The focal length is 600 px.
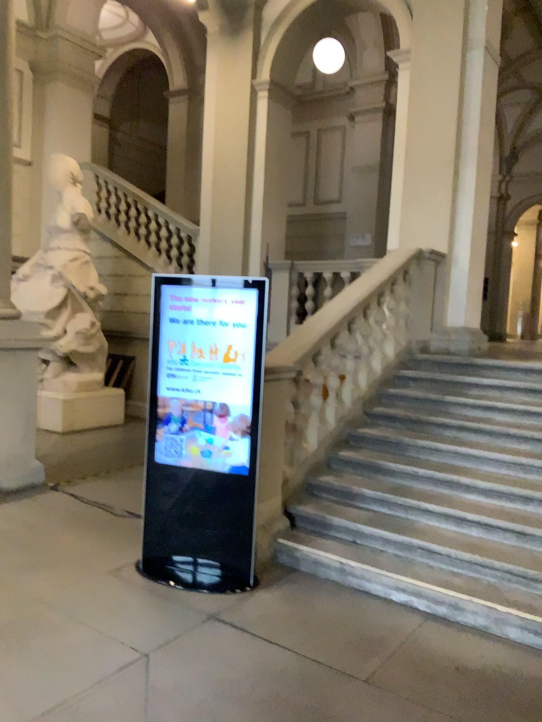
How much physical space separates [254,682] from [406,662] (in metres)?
0.75

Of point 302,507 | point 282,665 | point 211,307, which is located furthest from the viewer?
point 302,507

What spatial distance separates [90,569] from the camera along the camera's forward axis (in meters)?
3.66

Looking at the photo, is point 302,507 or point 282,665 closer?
point 282,665

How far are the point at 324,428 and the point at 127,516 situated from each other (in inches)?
65.0

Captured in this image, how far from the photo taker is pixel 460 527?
3.76 m

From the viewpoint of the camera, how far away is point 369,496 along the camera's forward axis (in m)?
4.26

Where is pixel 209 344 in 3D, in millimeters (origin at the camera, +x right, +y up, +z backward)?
(-377, 88, -3605)

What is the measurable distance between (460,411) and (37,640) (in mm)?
3448

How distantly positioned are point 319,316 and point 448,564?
204cm

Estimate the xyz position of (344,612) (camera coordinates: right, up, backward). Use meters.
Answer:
(0.39, -1.38, -3.30)

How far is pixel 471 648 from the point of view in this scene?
300cm

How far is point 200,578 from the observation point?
354cm

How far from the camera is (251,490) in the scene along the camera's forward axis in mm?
3648

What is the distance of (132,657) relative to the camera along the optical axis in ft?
9.07

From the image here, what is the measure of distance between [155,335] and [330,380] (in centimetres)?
163

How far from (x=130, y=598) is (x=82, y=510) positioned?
148 cm

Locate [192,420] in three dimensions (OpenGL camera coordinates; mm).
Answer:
(-487, -373, -3670)

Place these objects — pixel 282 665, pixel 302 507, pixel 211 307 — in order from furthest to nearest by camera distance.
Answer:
pixel 302 507, pixel 211 307, pixel 282 665

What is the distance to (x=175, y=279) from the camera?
369 cm

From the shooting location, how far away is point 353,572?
361 centimetres

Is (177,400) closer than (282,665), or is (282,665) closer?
(282,665)
